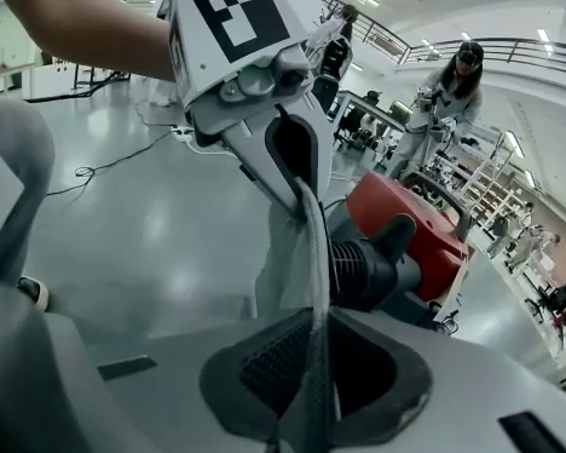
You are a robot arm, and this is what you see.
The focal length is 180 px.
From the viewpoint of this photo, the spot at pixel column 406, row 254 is 7.0 inches away.
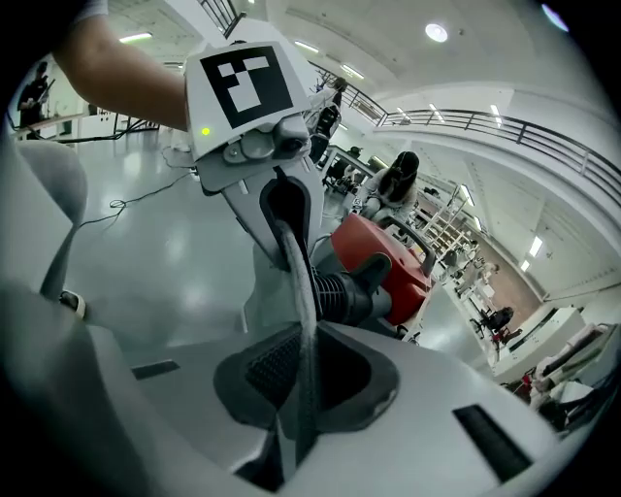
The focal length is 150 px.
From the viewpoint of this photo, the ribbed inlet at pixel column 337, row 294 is 5.9 inches away.
